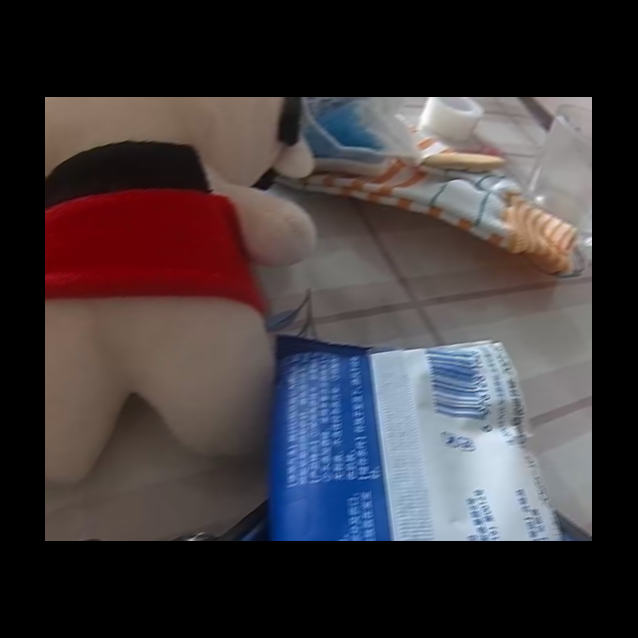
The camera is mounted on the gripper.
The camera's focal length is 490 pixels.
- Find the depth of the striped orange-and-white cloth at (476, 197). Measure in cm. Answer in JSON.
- {"answer_cm": 25.9}
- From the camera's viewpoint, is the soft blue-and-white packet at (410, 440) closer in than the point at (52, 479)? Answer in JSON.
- {"answer": true}
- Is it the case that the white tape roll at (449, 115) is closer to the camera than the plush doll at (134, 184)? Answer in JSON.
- {"answer": false}
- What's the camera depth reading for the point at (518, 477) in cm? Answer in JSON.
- {"answer_cm": 10.9}
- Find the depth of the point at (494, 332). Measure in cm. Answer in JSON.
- {"answer_cm": 22.6}
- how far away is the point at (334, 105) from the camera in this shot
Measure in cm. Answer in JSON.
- {"answer_cm": 25.7}
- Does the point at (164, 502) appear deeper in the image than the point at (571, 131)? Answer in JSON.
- {"answer": false}
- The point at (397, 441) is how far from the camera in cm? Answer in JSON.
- {"answer_cm": 11.6}
